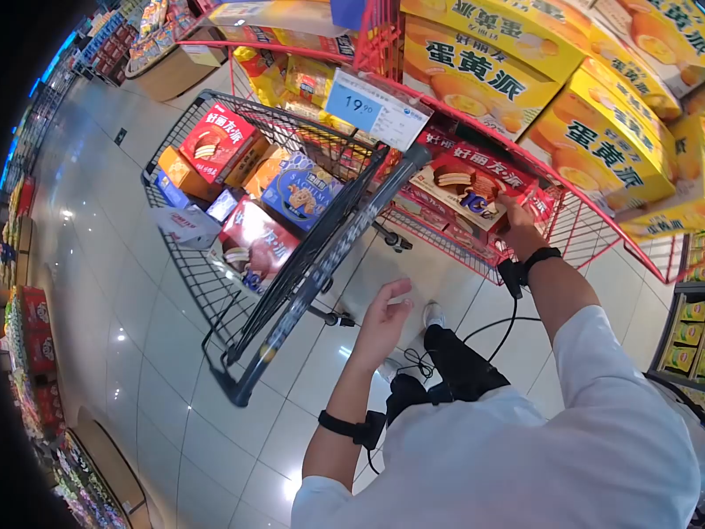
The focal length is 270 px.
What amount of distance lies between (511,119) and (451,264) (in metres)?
0.942

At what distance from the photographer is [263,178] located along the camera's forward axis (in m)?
0.853

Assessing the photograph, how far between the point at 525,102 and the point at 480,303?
3.470 feet

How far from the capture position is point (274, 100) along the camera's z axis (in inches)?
33.09

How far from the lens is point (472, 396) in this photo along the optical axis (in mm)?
500

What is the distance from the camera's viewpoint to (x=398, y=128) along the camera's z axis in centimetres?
34.4

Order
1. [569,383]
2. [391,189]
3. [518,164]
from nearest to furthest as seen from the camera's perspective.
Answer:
[569,383]
[391,189]
[518,164]

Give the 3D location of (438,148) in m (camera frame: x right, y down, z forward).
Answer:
(0.252, -0.360, 0.747)

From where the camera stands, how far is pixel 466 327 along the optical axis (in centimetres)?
118.5

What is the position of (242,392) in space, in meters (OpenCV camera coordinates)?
(-0.185, 0.198, 0.375)

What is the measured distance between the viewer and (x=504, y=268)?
41.8 cm

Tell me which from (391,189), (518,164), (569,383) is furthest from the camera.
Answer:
(518,164)

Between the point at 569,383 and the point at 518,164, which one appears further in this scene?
the point at 518,164

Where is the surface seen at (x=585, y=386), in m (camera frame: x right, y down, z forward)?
(0.223, 0.122, 0.172)

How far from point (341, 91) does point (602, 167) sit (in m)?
0.423

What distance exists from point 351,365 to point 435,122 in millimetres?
770

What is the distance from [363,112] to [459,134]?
0.540 m

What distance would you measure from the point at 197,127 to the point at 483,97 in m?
0.878

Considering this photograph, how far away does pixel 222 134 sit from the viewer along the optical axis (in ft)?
2.384

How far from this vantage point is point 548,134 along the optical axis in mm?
305

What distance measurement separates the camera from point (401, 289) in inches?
18.01
